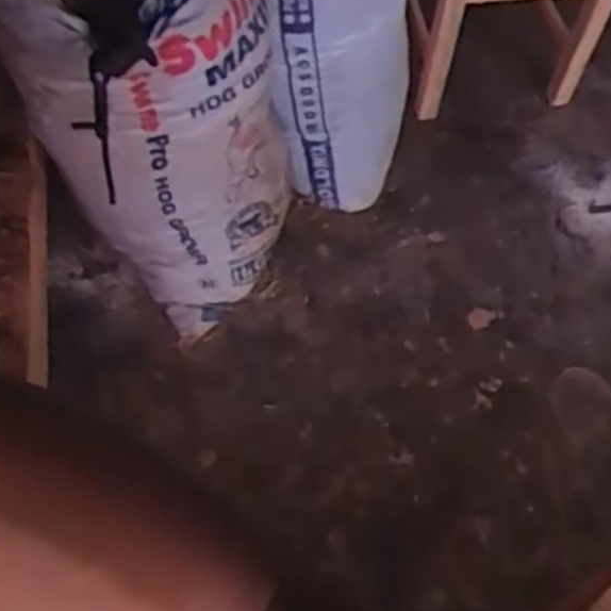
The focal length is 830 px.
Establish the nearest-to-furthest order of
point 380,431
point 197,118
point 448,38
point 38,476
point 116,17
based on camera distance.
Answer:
point 38,476 → point 116,17 → point 197,118 → point 380,431 → point 448,38

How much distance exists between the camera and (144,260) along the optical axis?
171.2cm

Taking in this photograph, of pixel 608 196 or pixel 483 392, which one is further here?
pixel 608 196

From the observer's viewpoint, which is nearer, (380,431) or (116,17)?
(116,17)

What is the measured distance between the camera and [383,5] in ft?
5.252

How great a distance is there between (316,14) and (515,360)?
0.830m

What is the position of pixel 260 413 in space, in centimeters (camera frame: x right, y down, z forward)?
(-9.0, 21.7, 167.1)

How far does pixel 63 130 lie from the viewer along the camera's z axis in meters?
1.402

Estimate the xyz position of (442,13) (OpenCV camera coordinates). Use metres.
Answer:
(0.317, -0.676, 1.878)

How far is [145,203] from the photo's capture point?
1.521 m

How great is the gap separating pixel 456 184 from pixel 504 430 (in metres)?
0.646

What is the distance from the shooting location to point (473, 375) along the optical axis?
68.57 inches

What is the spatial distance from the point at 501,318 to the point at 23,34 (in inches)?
44.64

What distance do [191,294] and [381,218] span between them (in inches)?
19.66

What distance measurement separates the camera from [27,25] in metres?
1.205

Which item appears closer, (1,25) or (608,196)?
(1,25)

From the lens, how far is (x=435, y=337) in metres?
1.787

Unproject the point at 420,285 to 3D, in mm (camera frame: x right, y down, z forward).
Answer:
(262, -45, 1862)

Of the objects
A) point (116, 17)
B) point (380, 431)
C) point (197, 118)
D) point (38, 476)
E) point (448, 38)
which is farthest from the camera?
point (448, 38)

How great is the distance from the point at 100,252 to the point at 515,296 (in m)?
0.946

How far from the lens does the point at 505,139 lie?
2.086 m

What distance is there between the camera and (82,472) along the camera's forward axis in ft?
0.950

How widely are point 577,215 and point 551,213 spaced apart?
0.060m
